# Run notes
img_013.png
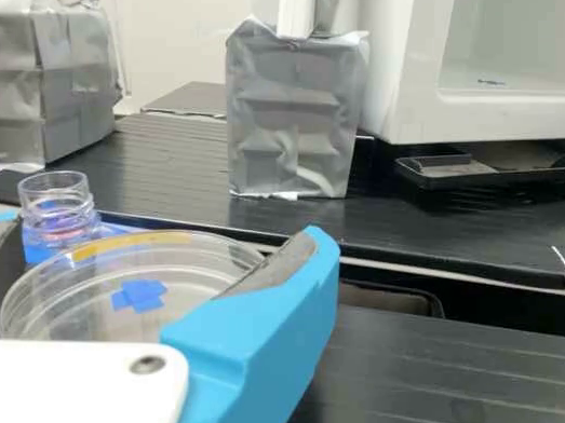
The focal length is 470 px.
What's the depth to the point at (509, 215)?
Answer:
around 33.3 cm
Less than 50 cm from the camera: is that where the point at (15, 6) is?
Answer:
yes
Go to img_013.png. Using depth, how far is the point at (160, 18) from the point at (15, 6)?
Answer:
around 92.4 cm
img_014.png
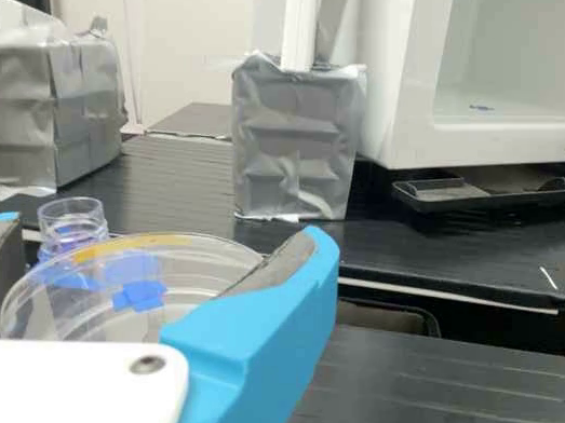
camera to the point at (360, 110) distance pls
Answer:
around 33.5 cm
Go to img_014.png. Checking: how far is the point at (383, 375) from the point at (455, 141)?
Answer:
around 22.9 cm
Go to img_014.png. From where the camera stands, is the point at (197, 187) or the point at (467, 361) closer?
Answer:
the point at (467, 361)
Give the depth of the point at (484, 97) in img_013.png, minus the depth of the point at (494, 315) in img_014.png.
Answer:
6.0 cm
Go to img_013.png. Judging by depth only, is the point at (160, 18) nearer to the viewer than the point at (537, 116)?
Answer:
no
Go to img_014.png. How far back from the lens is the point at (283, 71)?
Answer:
around 32.1 cm
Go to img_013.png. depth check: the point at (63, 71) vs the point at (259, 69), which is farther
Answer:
the point at (63, 71)
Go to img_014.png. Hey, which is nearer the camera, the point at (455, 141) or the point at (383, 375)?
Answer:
the point at (383, 375)
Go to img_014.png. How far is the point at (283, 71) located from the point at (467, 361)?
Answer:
around 21.3 cm
